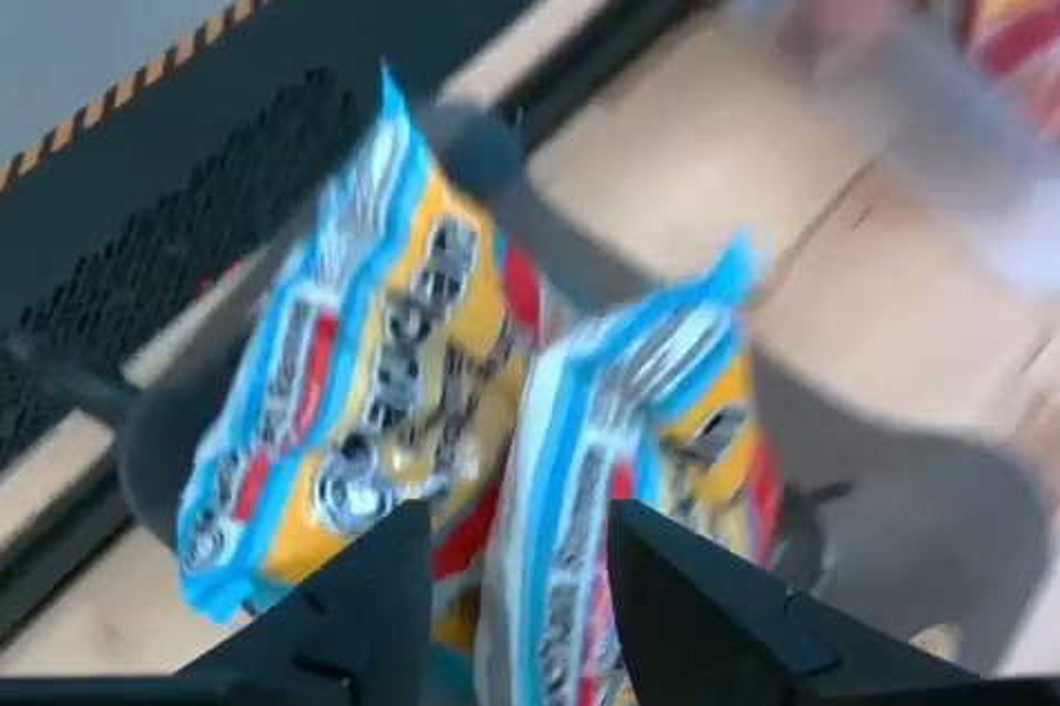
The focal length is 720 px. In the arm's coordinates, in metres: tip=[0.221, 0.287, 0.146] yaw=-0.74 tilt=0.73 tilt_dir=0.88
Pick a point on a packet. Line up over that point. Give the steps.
Packet: pixel (640, 433)
Spot straight below the gripper: (511, 571)
Gap right in the picture ≈ 0.028 m
Gap up in the picture ≈ 0.028 m
Picture right, in the arm's axes = (cos(yaw), sin(yaw)) = (cos(-0.74), sin(-0.74)) = (0.738, -0.674)
Picture up, in the arm's axes = (-sin(yaw), cos(yaw)) = (0.674, 0.738)
Move = gap right * picture right + gap up * picture up = 0.028 * (0.738, -0.674) + 0.028 * (0.674, 0.738) = (0.040, 0.002) m
New position = tip + move = (0.221, 0.287) + (0.040, 0.002) = (0.261, 0.289) m
Distance to move = sqrt(0.040^2 + 0.002^2) = 0.040 m
Lined up before the move (within 0.02 m)? 0.040 >= 0.02, so no
